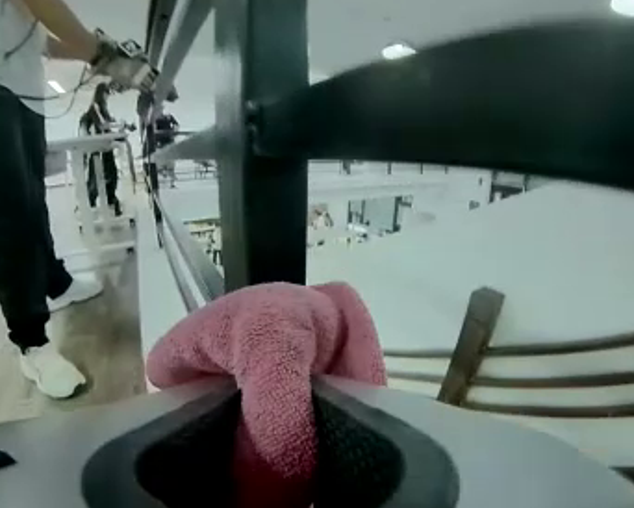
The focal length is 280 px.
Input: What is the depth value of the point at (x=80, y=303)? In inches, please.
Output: 40.4
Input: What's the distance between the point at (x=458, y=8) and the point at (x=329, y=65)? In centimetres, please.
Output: 299.4
